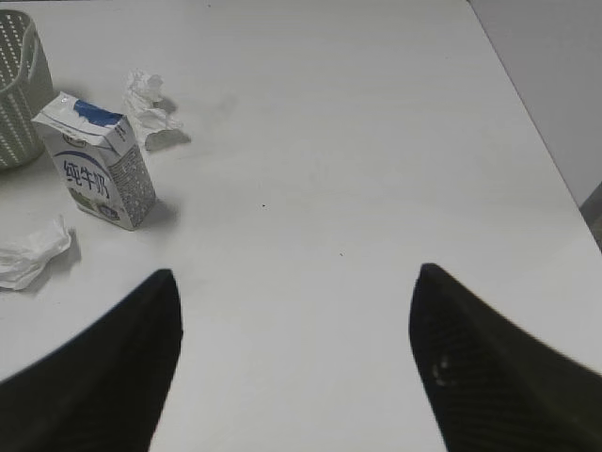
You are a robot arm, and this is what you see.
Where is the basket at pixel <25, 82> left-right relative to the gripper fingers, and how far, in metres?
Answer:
It comes to 0.249 m to the left.
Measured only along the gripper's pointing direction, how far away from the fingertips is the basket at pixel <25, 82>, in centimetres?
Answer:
35.4 cm forward.
